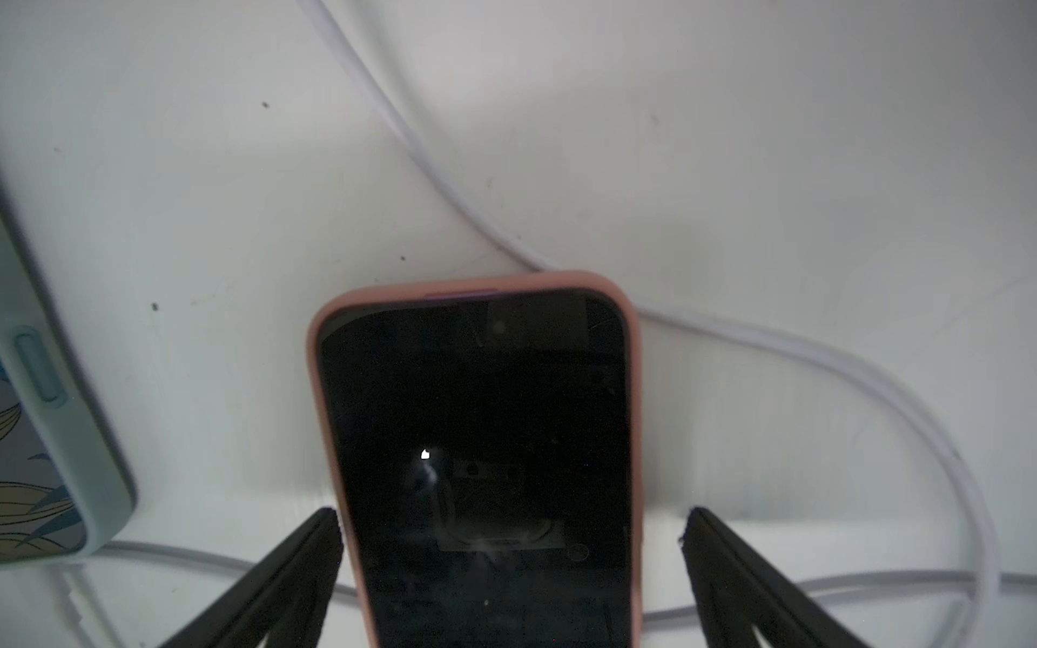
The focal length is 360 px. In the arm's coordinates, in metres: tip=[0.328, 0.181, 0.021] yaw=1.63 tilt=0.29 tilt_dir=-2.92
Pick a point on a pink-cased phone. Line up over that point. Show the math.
Pink-cased phone: pixel (477, 438)
Going straight down, the gripper lands at: (512, 526)
Error right in the picture ≈ -0.008 m
Error up in the picture ≈ 0.027 m
Picture right, in the arm's axes = (cos(yaw), sin(yaw)) = (cos(1.63), sin(1.63)) = (-0.059, 0.998)
Picture up, in the arm's axes = (-sin(yaw), cos(yaw)) = (-0.998, -0.059)
Move = error right × picture right + error up × picture up = -0.008 × (-0.059, 0.998) + 0.027 × (-0.998, -0.059) = (-0.026, -0.010) m
New position = tip + move = (0.328, 0.181) + (-0.026, -0.010) = (0.302, 0.171) m
Distance to move = √((-0.026)² + (-0.010)²) = 0.028 m
Already lined up (within 0.02 m)? 0.028 ≥ 0.02, so no
